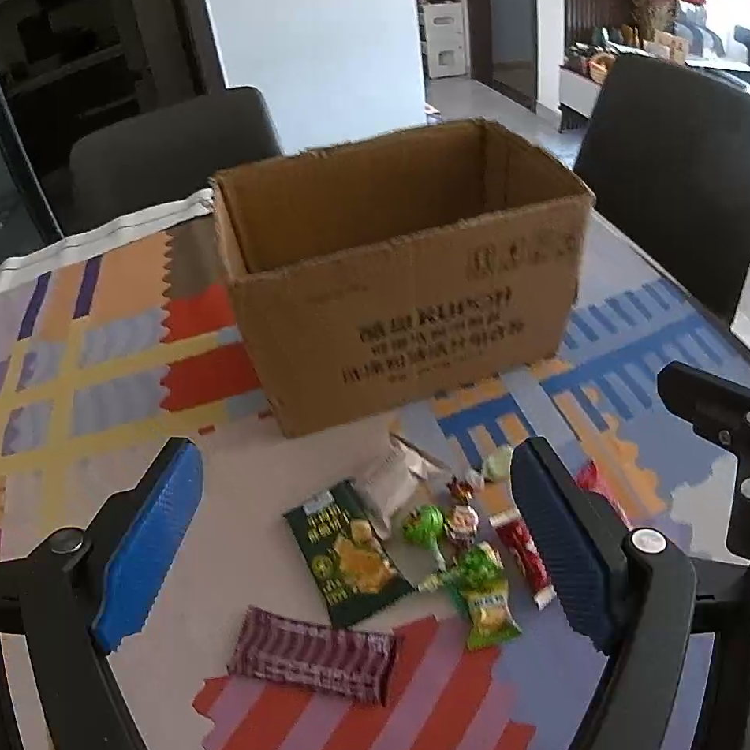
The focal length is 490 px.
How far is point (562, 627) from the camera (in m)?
0.225
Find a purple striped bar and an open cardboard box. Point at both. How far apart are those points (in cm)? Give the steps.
Purple striped bar: pixel (312, 643), depth ≈ 23.4 cm
Open cardboard box: pixel (401, 286), depth ≈ 27.9 cm
Offset in the image plane ≈ 21.3 cm
Depth offset = 27.9 - 23.4 = 4.5 cm
Distance = √(offset in the image plane² + depth offset²) = √(21.3² + 4.5²) = 21.8 cm
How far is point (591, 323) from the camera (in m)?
0.398
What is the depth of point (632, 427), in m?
0.316
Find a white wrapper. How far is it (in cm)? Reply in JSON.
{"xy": [389, 477], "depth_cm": 29.3}
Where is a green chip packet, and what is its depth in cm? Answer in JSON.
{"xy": [349, 554], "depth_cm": 26.7}
